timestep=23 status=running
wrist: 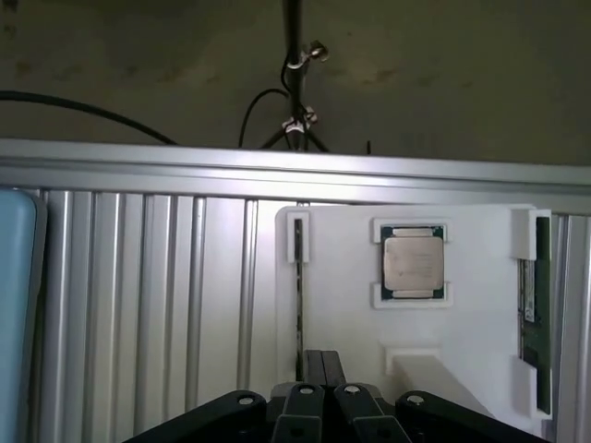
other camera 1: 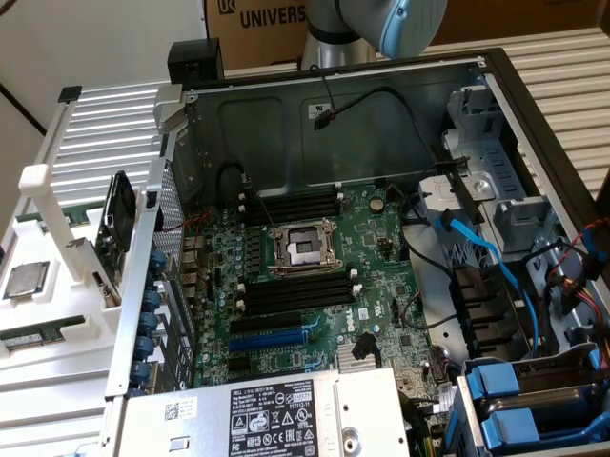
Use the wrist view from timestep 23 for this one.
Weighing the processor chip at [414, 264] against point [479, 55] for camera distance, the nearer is the processor chip at [414, 264].
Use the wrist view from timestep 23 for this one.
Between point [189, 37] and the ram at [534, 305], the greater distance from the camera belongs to point [189, 37].
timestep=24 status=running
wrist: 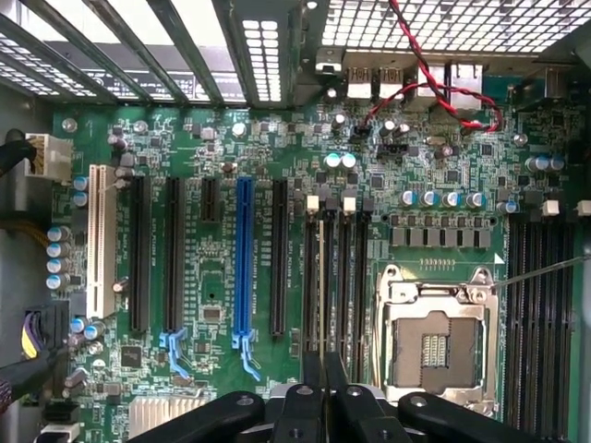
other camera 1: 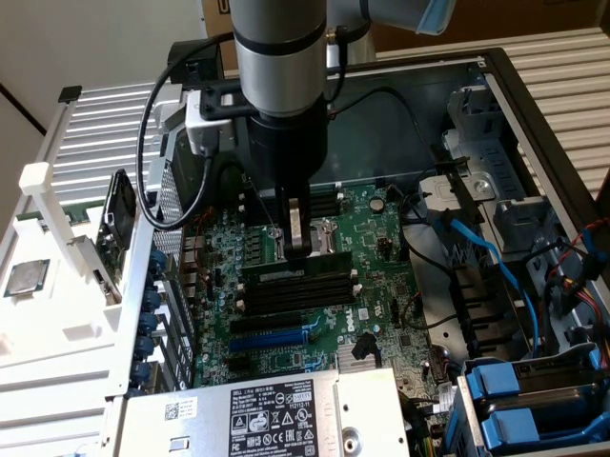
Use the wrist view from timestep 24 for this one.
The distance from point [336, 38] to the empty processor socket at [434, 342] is 18.0 centimeters.
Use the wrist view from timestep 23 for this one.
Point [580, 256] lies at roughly 27.9 centimeters from the camera.
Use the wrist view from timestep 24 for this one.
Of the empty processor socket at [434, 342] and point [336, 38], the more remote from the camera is the empty processor socket at [434, 342].
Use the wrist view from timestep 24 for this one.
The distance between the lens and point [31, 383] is 15.8 centimeters.
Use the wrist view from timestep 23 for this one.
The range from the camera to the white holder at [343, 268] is 27.0 centimeters.
